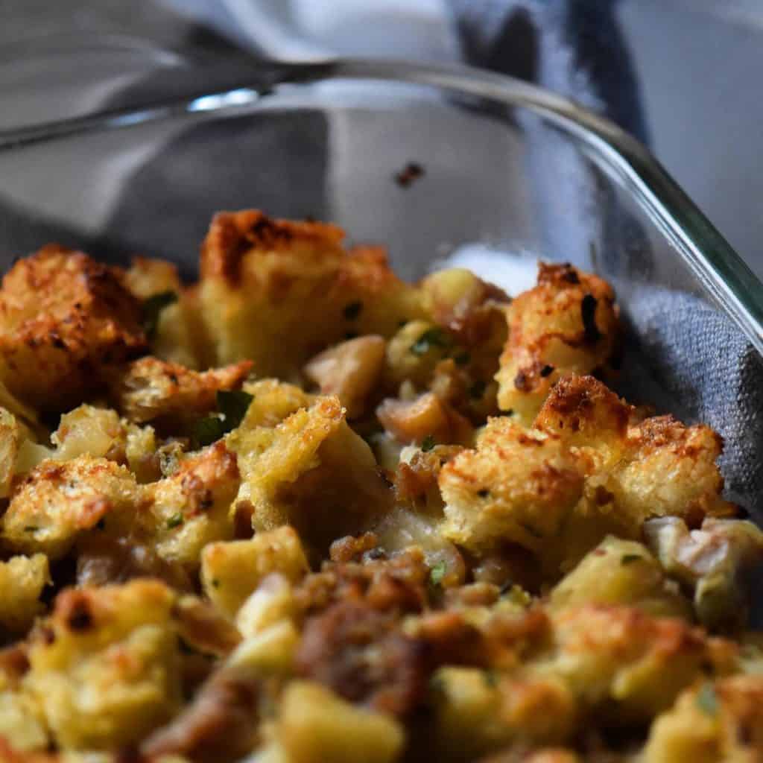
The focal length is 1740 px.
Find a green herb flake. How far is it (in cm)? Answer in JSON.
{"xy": [156, 311], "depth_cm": 30.6}
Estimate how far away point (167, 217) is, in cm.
36.5
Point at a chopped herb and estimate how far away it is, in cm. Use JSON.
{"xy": [223, 418], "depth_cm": 27.9}
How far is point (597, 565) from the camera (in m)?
0.238
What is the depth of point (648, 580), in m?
0.239
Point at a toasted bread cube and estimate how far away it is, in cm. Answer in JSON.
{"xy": [292, 290], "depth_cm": 30.4}
